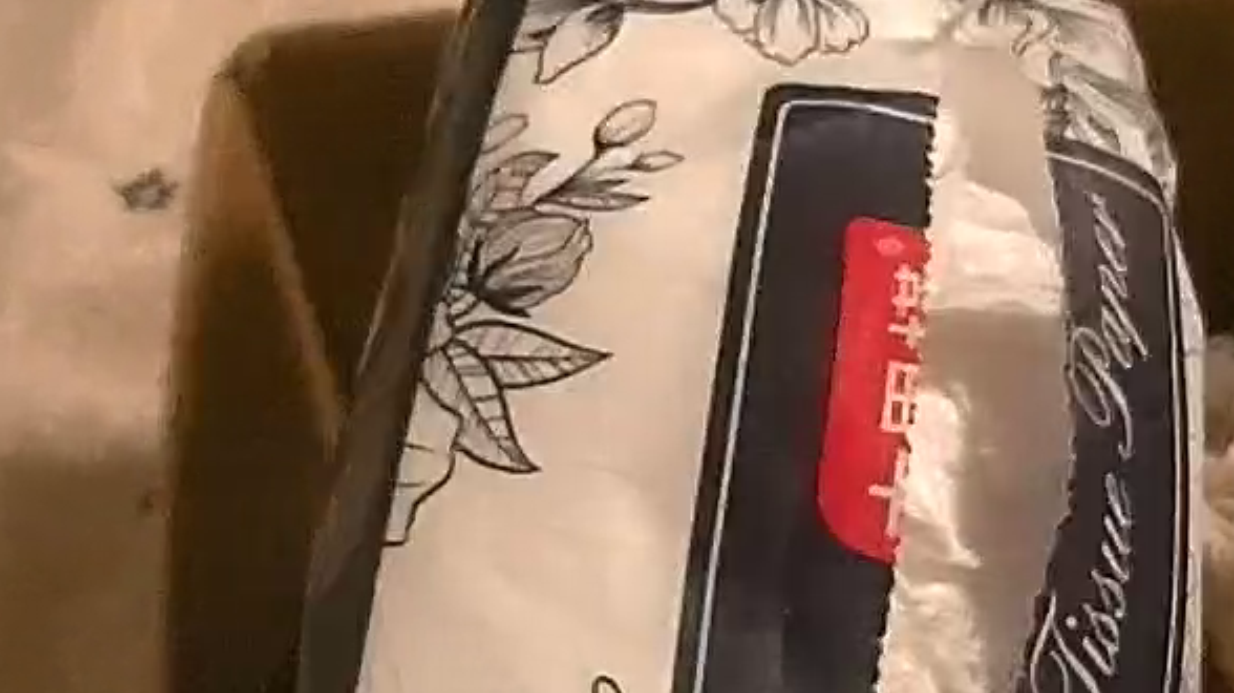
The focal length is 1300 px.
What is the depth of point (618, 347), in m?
0.086
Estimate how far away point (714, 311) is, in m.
0.087
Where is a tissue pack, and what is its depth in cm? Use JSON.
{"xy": [746, 641], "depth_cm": 8.0}
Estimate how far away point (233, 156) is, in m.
0.160
